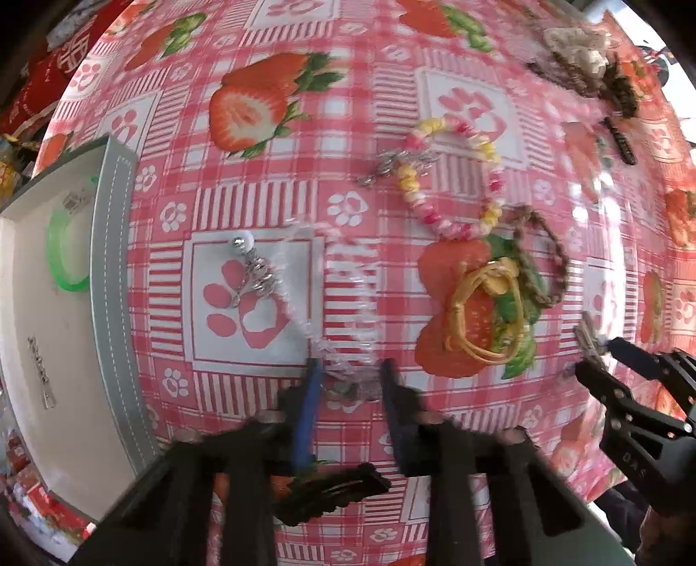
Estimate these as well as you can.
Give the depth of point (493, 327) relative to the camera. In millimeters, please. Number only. 134
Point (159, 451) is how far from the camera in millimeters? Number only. 125
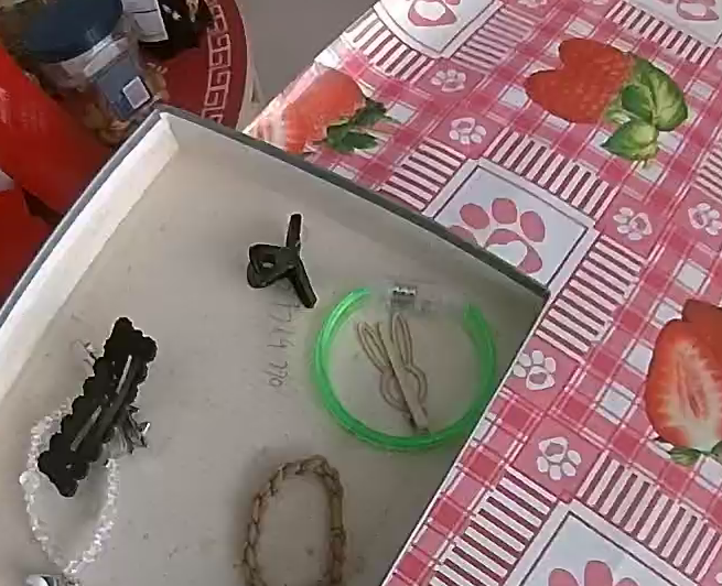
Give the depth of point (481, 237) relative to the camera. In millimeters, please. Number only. 326
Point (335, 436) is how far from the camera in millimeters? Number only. 283
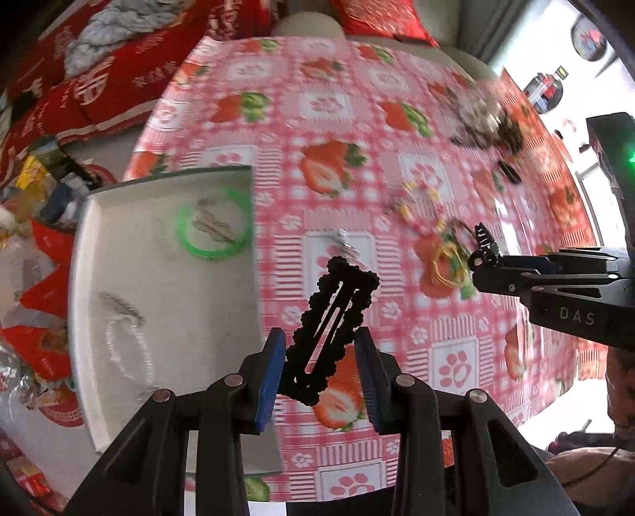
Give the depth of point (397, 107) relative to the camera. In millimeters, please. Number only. 325
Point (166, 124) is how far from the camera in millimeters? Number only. 266
